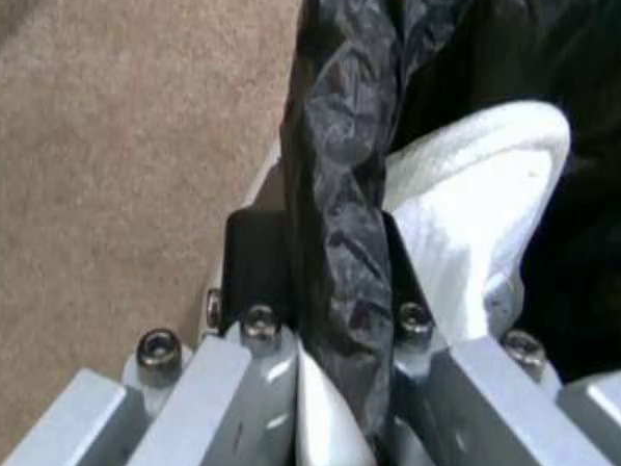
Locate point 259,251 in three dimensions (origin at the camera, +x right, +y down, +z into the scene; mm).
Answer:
(-12, 3, 117)

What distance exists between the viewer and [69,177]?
0.37 metres

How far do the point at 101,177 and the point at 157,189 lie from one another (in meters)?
0.04

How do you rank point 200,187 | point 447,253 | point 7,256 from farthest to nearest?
point 200,187 → point 7,256 → point 447,253

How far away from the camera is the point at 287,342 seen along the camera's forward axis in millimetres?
103

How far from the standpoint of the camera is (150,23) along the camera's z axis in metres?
0.43

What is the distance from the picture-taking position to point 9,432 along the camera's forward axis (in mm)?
320

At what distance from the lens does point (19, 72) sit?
38.1 centimetres

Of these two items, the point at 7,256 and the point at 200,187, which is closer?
the point at 7,256

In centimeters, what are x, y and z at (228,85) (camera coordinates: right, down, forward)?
(-7.3, -9.8, 44.2)

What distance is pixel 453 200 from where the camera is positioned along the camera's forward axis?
0.492 feet

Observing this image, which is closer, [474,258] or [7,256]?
[474,258]

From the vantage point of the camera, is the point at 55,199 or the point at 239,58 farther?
the point at 239,58

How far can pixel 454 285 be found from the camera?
0.482ft

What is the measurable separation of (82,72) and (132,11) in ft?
0.21

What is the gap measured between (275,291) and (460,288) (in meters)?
0.06

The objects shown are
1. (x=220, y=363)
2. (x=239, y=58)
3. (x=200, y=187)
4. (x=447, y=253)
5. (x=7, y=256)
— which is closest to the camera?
(x=220, y=363)

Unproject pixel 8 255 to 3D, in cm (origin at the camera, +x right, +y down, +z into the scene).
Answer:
(-21.9, 1.3, 34.6)

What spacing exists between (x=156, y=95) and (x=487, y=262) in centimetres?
33.5

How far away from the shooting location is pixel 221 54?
448 mm

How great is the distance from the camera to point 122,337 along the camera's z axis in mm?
359

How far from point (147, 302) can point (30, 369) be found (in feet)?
0.28
